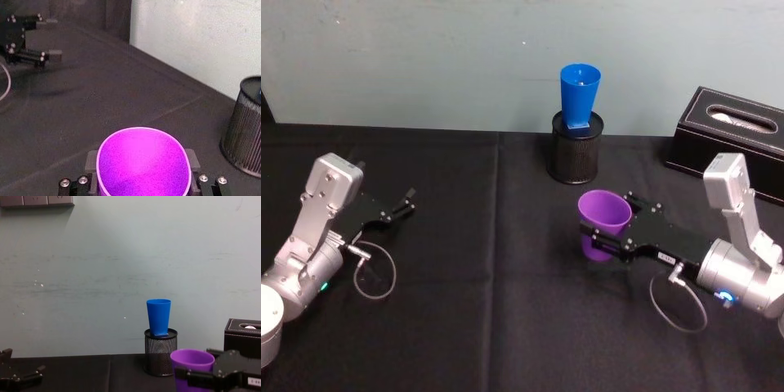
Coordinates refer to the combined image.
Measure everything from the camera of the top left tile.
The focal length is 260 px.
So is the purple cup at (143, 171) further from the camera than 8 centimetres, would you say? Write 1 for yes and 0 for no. 1
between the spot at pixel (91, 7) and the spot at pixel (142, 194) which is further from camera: The spot at pixel (91, 7).
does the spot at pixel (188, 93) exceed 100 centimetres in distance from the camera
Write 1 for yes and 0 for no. 0
